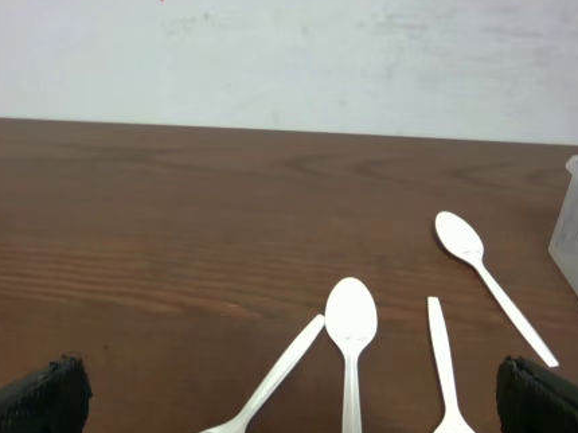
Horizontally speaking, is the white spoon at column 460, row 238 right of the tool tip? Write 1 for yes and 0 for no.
1

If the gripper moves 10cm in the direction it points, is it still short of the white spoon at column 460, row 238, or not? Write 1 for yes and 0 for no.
1

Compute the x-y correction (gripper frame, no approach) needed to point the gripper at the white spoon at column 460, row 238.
right by 15.6cm, down by 11.1cm

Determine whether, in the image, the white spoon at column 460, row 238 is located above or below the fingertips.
above

